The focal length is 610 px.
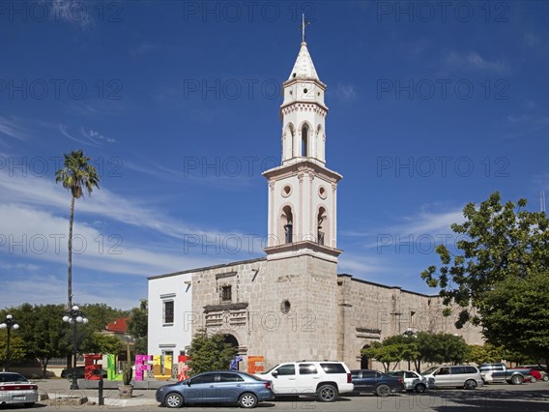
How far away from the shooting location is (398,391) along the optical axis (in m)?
29.2

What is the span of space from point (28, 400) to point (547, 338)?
16.7 m

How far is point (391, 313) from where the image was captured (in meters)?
40.5

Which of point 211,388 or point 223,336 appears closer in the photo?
point 211,388

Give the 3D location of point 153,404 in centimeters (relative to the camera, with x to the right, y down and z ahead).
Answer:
(-438, 717, 2200)

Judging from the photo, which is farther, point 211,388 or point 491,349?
point 491,349

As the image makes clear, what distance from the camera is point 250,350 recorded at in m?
35.4

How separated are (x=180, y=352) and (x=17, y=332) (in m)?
15.2

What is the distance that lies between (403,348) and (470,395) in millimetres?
6597

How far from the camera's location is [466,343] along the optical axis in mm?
43008

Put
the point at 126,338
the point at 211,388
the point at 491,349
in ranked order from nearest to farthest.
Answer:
1. the point at 211,388
2. the point at 491,349
3. the point at 126,338

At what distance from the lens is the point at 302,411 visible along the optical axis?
19729mm

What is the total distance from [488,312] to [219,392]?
9.25m

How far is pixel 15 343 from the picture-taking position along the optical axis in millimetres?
44747

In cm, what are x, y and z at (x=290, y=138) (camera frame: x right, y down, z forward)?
(95, -398, 3603)

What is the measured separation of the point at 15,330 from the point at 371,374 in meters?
30.8

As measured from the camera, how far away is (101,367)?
36160 mm

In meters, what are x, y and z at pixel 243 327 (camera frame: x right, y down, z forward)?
(-1.86, 7.20, 36.14)

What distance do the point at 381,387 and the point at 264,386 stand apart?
8537 millimetres

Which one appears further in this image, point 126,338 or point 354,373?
point 126,338

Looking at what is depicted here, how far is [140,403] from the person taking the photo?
21984mm

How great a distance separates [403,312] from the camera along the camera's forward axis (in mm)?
42037

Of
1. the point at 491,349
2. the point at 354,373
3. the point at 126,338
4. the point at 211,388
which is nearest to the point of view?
the point at 211,388
